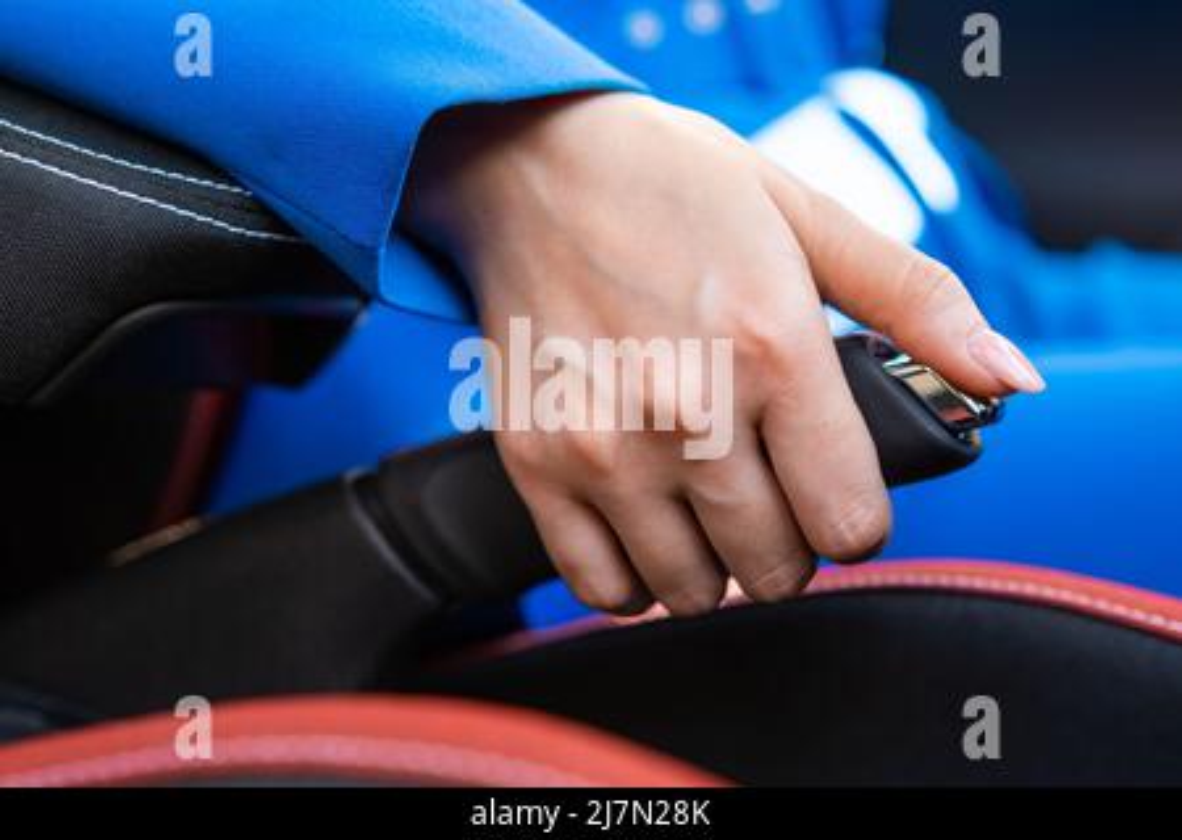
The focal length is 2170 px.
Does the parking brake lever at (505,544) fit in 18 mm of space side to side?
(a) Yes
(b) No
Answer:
b
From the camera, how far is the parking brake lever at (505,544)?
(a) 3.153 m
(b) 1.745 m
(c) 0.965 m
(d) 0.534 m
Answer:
d
